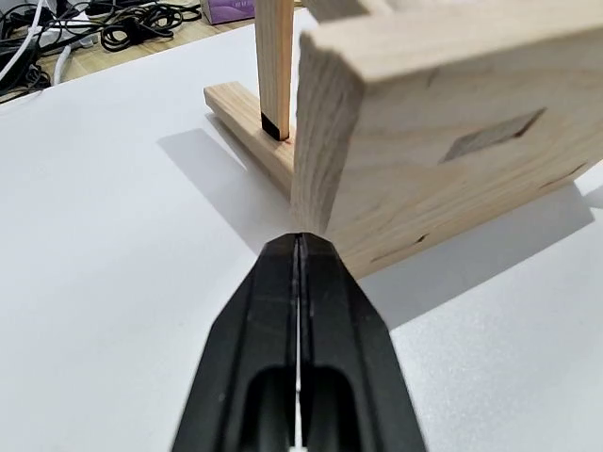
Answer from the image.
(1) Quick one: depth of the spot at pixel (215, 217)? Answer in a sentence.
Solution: In camera coordinates, the spot at pixel (215, 217) has a depth of 0.22 meters.
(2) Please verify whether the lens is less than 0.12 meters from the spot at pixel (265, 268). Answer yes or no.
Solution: yes
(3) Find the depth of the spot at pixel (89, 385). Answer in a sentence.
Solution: From the viewpoint of this photo, the spot at pixel (89, 385) is 0.15 meters away.
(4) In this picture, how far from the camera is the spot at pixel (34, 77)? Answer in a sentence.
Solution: Relative to the camera, the spot at pixel (34, 77) sits at a depth of 0.37 meters.
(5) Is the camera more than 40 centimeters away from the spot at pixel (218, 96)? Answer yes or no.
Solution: no
